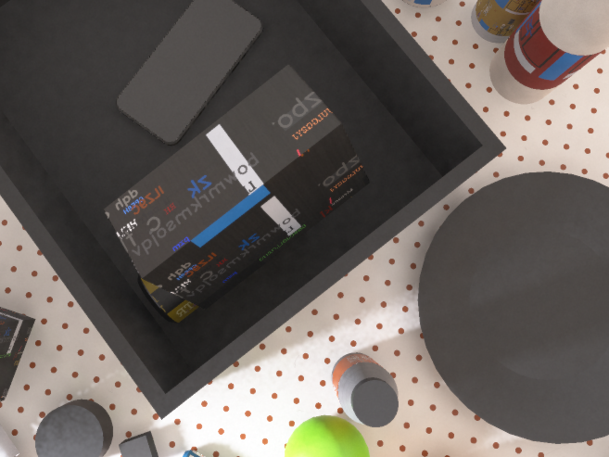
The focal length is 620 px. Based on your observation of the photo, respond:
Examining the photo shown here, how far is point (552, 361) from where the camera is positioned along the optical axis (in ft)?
1.752

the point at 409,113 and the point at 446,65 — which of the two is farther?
the point at 446,65

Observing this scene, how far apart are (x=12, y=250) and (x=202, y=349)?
0.625 feet

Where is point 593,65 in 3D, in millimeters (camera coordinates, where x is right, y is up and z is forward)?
(264, 149, 567)

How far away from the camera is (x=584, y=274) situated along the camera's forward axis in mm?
542

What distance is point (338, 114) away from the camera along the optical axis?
0.555m

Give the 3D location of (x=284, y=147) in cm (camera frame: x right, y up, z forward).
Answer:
(-1.3, 5.1, 39.0)

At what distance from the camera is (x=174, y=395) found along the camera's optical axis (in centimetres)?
41.2

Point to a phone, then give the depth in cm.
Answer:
(189, 66), 54.9 cm

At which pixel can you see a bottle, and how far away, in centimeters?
(365, 389), 40.8 centimeters

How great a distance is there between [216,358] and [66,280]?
11.6 cm

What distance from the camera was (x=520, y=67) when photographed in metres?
0.504

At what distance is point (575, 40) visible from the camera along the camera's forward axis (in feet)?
1.408

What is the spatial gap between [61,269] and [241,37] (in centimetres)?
26.5

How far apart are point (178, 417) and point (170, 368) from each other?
0.082m

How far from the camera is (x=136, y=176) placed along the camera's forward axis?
546mm

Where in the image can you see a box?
(238,192)

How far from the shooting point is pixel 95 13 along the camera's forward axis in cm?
56.1
